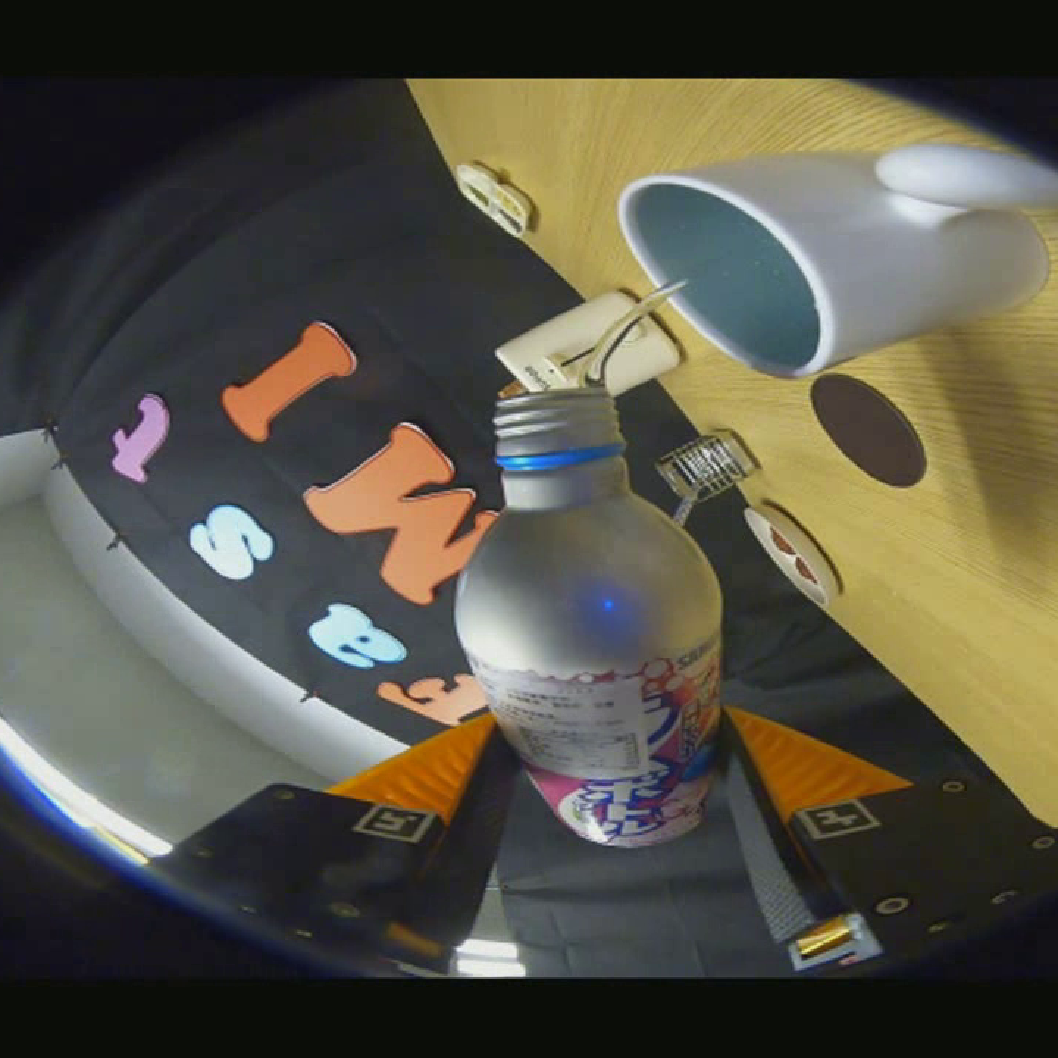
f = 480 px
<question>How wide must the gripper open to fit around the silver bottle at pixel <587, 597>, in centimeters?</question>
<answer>~6.0 centimeters</answer>
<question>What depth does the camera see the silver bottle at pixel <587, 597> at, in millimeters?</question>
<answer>~95 millimeters</answer>
